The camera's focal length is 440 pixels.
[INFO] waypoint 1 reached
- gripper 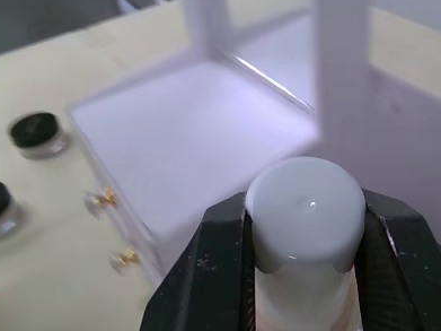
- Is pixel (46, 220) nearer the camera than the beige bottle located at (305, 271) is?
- nope
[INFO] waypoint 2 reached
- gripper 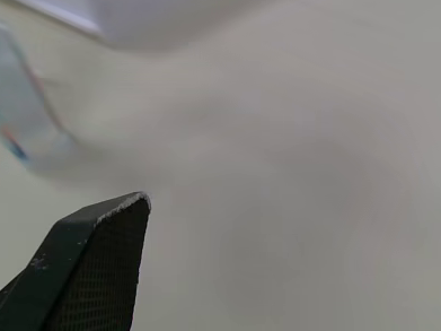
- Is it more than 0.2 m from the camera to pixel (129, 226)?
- nope
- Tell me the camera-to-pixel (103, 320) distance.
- 0.075 m
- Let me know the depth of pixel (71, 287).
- 0.064 m
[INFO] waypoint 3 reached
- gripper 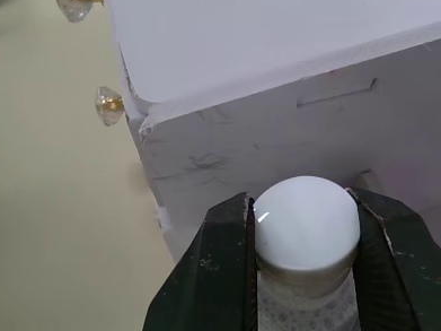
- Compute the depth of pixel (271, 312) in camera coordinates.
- 0.094 m
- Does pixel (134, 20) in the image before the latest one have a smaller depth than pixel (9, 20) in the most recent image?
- nope
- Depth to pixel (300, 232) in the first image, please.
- 0.080 m
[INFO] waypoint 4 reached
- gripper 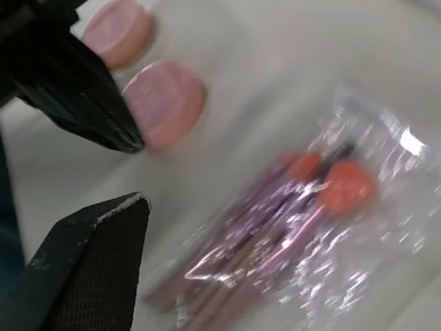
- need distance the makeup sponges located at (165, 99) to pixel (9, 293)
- 0.215 m
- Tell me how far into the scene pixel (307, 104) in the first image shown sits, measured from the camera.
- 0.286 m
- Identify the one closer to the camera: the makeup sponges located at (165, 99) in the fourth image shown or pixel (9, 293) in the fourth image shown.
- pixel (9, 293) in the fourth image shown
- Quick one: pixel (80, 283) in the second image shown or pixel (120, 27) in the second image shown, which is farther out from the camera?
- pixel (120, 27) in the second image shown
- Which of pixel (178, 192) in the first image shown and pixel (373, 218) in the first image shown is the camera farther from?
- pixel (178, 192) in the first image shown
